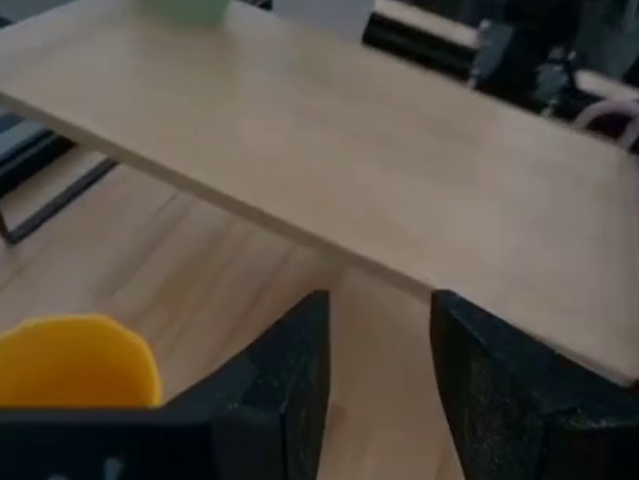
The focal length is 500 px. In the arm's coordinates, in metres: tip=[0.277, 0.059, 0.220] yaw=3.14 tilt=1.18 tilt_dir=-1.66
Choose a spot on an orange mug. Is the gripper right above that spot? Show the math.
Orange mug: at (53, 360)
Where the gripper would land: (325, 466)
Offset right in the image ≈ -0.123 m
Offset up in the image ≈ 0.066 m
Image right, in the arm's axes = (cos(yaw), sin(yaw)) = (cos(3.14), sin(3.14)) = (-1.000, 0.002)
Image up, in the arm's axes = (-sin(yaw), cos(yaw)) = (-0.002, -1.000)
Move = offset right × image right + offset up × image up = -0.123 × (-1.000, 0.002) + 0.066 × (-0.002, -1.000) = (0.123, -0.066) m
Goal = tip + move = (0.277, 0.059) + (0.123, -0.066) = (0.400, -0.007) m
Distance to move = √(0.123² + (-0.066)²) = 0.140 m
Lined up (within 0.02 m)? 0.140 ≥ 0.02, so no
